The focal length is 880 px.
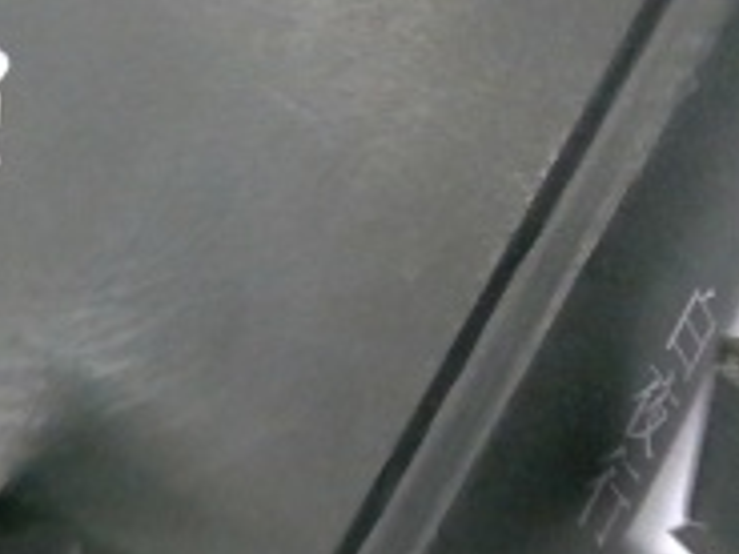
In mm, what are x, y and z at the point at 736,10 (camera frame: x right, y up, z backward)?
(39, 28, -101)

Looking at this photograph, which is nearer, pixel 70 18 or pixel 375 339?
pixel 375 339

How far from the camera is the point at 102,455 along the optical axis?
0.095 meters

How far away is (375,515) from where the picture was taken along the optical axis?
0.281ft

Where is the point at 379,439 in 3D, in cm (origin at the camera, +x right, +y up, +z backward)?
(0.1, -1.7, -8.8)

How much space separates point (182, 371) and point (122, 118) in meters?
0.036

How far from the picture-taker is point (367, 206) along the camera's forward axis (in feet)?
0.324

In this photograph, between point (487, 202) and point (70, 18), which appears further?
point (70, 18)

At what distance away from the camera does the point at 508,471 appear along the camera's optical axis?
0.297 ft

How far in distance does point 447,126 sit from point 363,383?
0.030m

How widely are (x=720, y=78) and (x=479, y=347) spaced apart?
41mm

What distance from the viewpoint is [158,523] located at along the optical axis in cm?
9.0

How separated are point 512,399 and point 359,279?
0.81 inches

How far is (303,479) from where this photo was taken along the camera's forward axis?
8.9cm

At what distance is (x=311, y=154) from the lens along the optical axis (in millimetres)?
103

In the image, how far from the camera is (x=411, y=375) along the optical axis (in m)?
0.090

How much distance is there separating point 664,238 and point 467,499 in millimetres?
38

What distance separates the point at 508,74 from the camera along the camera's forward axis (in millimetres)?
101

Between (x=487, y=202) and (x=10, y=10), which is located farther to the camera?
(x=10, y=10)

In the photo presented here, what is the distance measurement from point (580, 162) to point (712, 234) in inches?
0.98

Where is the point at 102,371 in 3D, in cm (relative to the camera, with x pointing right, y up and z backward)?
(-3.1, -1.1, -9.9)
